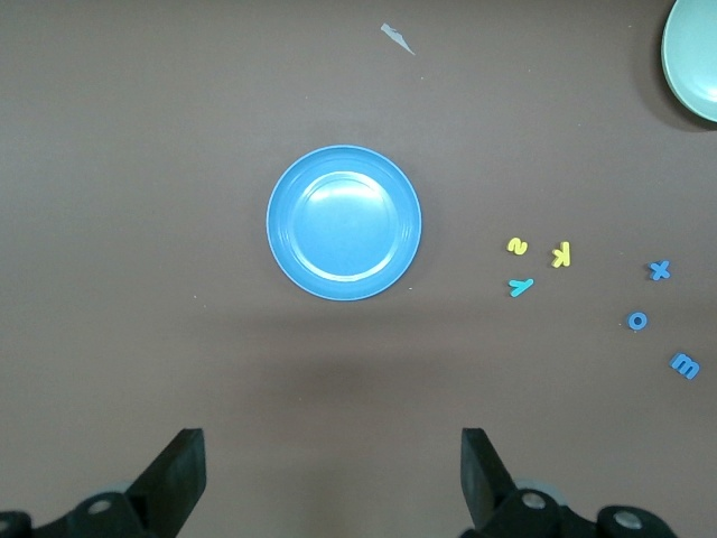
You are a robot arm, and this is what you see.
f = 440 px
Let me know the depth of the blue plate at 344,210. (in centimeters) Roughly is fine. Estimated at 56 cm.
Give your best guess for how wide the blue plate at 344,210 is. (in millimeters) About 196 mm across.
